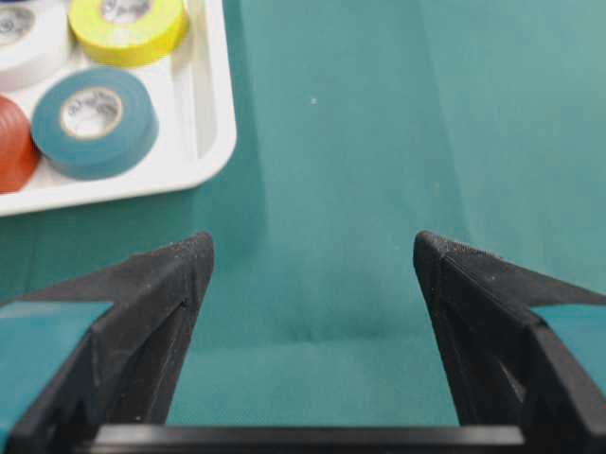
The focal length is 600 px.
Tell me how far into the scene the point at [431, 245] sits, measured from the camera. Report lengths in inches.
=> 5.8in
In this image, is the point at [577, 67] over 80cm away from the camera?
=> no
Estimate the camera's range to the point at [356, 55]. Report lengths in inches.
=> 15.5in
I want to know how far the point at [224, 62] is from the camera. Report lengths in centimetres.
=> 34.2cm
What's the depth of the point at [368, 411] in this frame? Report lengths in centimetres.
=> 28.5cm
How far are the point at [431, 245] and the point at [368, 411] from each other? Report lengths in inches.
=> 6.4in
